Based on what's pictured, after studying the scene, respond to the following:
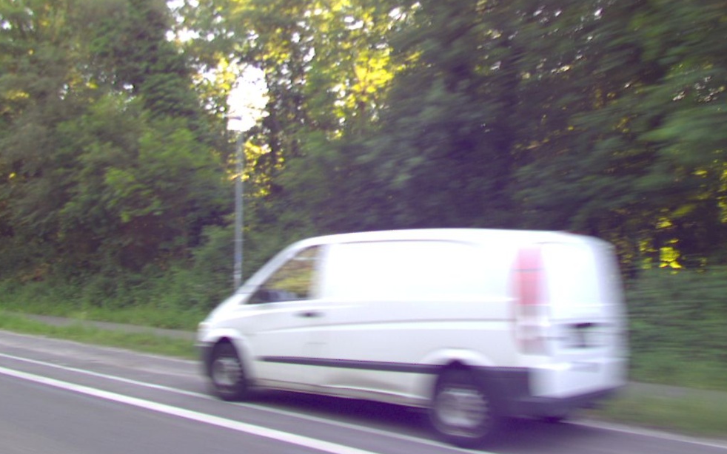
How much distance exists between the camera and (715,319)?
11.3m

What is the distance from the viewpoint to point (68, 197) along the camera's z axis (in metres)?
26.6

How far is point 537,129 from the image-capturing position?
16078mm

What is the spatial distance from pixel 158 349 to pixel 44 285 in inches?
739

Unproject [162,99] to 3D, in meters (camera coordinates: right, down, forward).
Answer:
(-7.18, -4.44, 26.69)

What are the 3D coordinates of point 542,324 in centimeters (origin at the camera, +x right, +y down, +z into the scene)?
(145, 77, 594)

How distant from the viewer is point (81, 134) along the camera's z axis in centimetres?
2540

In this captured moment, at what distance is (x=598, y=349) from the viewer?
6.57m

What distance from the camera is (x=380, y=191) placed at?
1888cm

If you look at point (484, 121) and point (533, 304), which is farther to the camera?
point (484, 121)

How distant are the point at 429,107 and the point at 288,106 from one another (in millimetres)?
19309

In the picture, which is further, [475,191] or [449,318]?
[475,191]

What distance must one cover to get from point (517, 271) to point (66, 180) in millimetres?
22301

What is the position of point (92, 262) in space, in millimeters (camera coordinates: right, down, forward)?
(-9570, 1218, 26331)

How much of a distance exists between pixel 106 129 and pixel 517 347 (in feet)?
66.2

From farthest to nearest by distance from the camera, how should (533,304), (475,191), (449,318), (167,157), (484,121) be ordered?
(167,157) > (475,191) > (484,121) > (449,318) > (533,304)

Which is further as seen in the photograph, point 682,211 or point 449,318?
point 682,211

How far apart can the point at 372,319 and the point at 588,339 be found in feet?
6.39

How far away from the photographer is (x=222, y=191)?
22392 millimetres

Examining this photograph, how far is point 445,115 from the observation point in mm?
15350

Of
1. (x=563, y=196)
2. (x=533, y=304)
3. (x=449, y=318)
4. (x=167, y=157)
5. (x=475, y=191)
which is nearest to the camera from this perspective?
(x=533, y=304)

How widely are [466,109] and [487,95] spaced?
1.86m

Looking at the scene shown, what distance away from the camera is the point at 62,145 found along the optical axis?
25.3 metres
